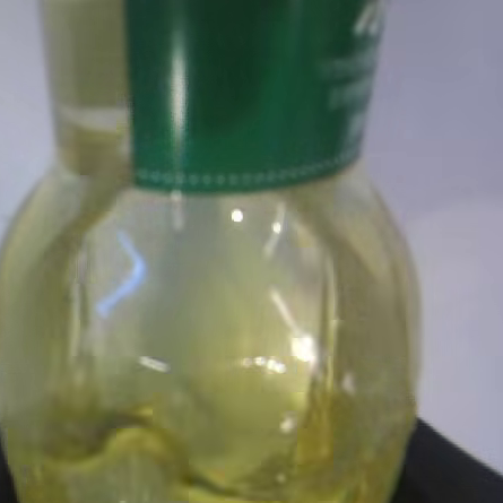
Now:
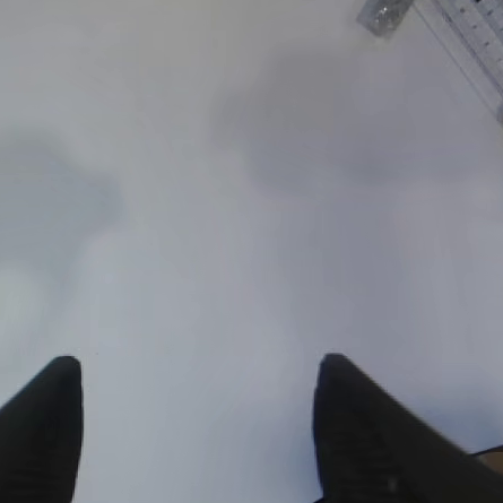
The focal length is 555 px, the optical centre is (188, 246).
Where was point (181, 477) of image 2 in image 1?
out of view
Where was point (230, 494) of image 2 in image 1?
out of view
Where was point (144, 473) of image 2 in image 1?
out of view
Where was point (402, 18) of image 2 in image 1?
out of view
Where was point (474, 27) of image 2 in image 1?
out of view
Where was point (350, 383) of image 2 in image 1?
on the gripper
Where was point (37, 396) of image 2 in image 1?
on the gripper
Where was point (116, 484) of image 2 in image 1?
out of view
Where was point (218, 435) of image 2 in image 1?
out of view
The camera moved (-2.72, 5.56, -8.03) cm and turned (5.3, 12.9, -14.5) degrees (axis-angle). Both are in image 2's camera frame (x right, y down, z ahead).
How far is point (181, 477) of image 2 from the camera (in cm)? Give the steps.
Match in image 1: out of view, so can't triangulate
Estimated depth ~ 27.7 cm
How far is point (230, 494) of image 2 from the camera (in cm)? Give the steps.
Match in image 1: out of view, so can't triangulate
Estimated depth ~ 28.2 cm
